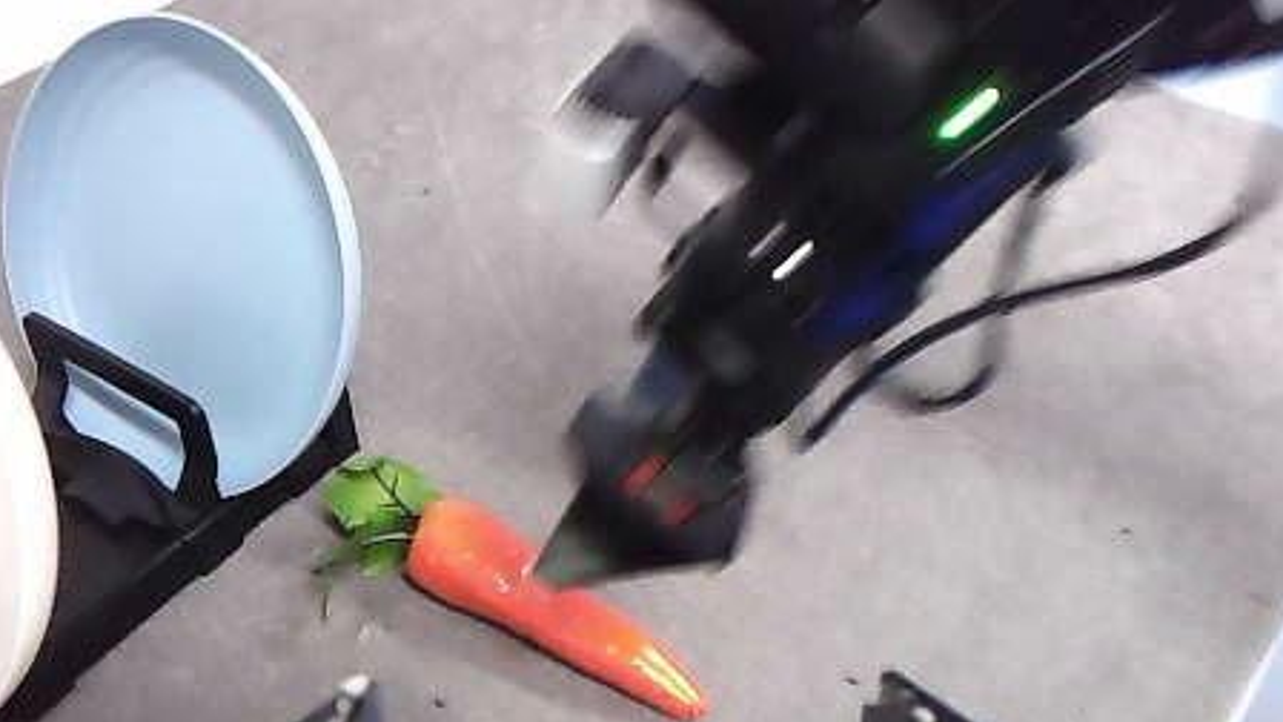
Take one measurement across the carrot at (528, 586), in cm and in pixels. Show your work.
Physical size ≈ 15.1 cm
Opposite edges: (331, 503), (661, 642)
Size in pixels = √((661 − 331)² + (642 − 503)²) = 358 px
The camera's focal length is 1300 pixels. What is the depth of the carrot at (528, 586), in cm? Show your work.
Distance from the camera = focal length × physical size / size in pixels = 1300 × 15.1 / 358 = 54.8 cm
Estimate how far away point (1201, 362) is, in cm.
67.1
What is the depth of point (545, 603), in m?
0.53
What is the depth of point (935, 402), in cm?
64.9
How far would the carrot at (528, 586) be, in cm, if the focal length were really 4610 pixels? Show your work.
Distance from the camera = focal length × physical size / size in pixels = 4610 × 15.1 / 358 = 194.4 cm
